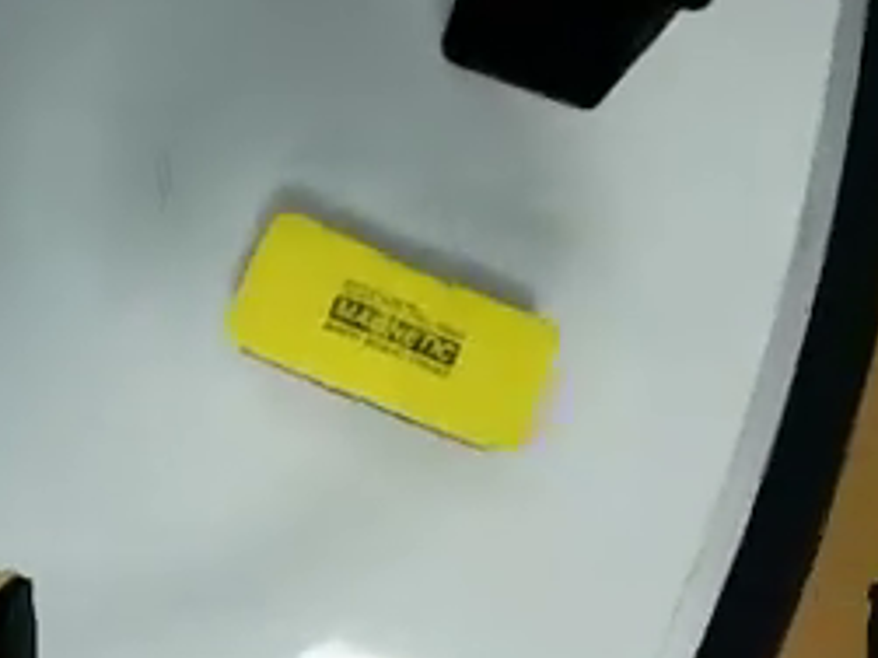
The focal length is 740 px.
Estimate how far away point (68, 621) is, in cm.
23.4
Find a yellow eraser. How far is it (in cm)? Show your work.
Position in the image: (393, 327)
Endpoints: (241, 269), (546, 400)
Size in the image = sqrt((546 - 241)**2 + (400 - 269)**2) = 332 px
True size ~ 11.3 cm
Distance from the camera = focal length * true size / size in the image = 740 * 11.3 / 332 = 25.2 cm
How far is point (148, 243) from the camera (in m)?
0.27
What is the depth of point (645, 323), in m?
0.29
